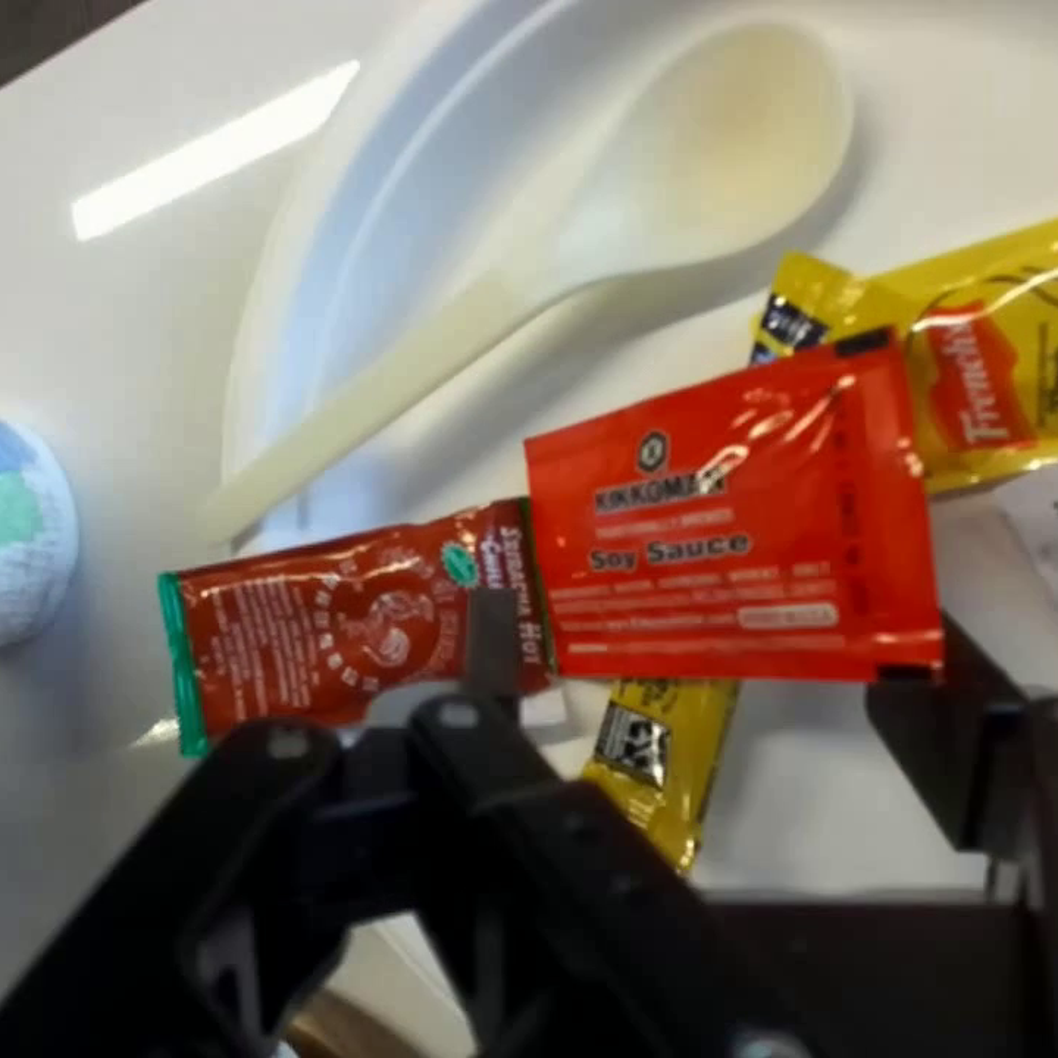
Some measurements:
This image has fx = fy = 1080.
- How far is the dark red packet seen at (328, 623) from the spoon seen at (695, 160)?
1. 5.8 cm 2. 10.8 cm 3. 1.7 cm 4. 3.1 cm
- 2. 10.8 cm
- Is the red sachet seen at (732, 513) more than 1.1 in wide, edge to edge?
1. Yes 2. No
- 1. Yes
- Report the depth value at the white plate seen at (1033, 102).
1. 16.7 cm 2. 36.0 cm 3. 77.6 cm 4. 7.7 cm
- 1. 16.7 cm
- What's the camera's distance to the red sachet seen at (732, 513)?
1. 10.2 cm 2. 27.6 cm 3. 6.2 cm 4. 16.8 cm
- 4. 16.8 cm
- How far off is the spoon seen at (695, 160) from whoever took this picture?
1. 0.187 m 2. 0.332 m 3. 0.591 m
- 1. 0.187 m
